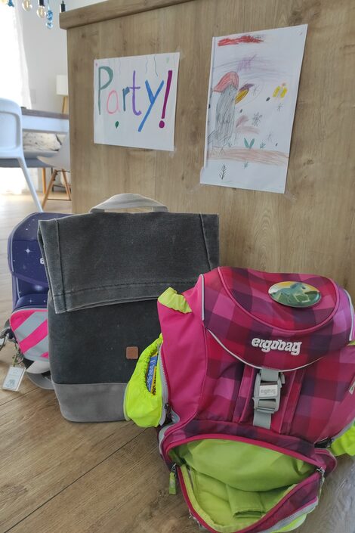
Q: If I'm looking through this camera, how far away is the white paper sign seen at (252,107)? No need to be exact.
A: 101 cm.
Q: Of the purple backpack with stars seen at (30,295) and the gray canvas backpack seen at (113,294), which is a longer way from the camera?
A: The purple backpack with stars.
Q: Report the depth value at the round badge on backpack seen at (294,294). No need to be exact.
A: 81 cm.
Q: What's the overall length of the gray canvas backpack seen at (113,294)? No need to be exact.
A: 41 cm.
